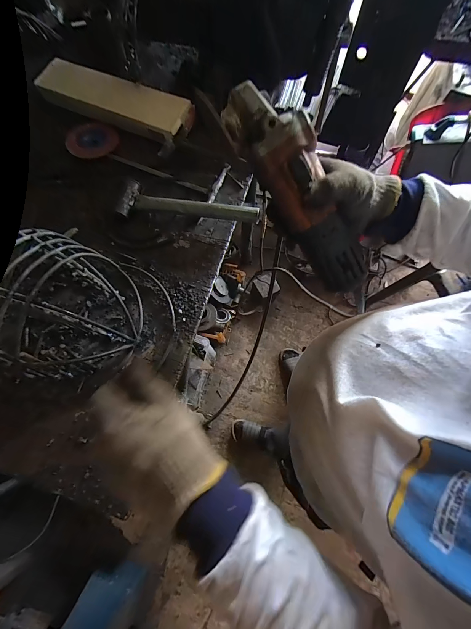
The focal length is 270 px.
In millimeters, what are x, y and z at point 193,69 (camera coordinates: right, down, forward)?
(-84, -486, 542)

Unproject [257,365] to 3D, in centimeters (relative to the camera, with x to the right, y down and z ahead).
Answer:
(10.4, 23.9, 127.2)

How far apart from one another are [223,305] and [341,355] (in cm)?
99.8

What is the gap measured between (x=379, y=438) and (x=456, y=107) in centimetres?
151.1

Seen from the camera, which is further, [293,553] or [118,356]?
[118,356]

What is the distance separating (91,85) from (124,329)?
18.30 inches

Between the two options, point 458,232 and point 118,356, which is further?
point 118,356

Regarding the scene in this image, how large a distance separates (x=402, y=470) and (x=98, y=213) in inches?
20.85

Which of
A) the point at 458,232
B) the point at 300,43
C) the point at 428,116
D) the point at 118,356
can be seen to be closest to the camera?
the point at 458,232

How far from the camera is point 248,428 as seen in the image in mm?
1153

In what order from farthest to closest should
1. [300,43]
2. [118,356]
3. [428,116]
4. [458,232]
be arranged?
[428,116], [300,43], [118,356], [458,232]

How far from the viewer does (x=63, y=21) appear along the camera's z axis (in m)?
0.592

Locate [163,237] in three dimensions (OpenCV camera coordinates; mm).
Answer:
(-122, -131, 462)

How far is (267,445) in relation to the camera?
1.073 meters

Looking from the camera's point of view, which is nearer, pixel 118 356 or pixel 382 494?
pixel 382 494

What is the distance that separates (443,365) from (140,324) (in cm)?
36.4

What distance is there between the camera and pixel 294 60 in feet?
1.528

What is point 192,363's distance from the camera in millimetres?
1034

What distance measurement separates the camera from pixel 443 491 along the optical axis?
15.2cm

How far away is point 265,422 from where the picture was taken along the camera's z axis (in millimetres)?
1214

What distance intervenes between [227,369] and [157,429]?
1.030m

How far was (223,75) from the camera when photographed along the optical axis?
52.2 centimetres

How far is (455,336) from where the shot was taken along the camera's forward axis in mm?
230
